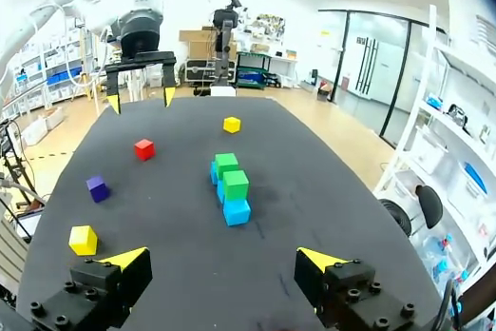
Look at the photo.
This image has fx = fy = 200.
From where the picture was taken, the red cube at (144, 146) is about 37.5cm away.
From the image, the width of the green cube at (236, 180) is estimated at 3.4cm.
